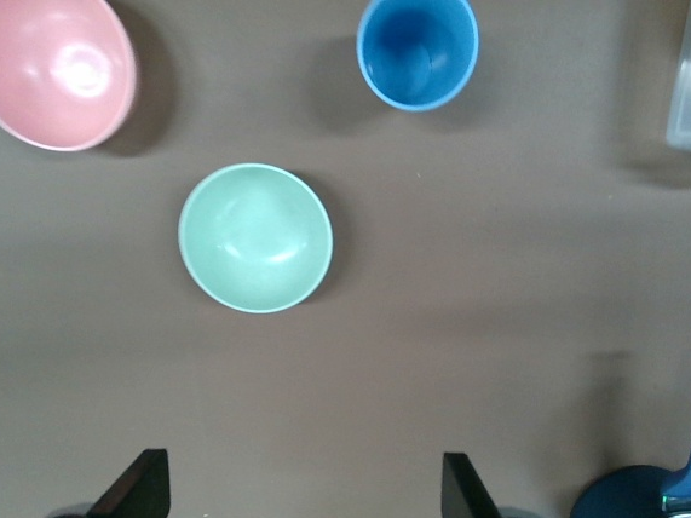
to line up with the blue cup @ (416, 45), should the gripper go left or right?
right
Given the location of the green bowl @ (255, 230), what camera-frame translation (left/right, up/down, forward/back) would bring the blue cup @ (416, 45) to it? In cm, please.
14.8 left / 15.2 down / 5.8 forward
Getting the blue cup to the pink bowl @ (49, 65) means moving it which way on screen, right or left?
left
